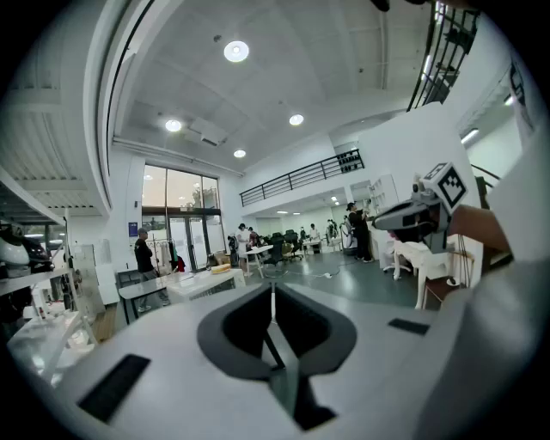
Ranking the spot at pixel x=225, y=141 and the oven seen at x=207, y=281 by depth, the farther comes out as the spot at pixel x=225, y=141.
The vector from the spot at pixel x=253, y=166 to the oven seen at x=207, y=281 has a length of 688 centimetres.
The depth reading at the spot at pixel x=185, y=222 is 450 centimetres.
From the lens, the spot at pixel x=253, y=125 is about 445 centimetres away.
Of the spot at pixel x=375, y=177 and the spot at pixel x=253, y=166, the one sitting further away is the spot at pixel x=253, y=166.
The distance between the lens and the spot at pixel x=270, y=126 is 461 centimetres.
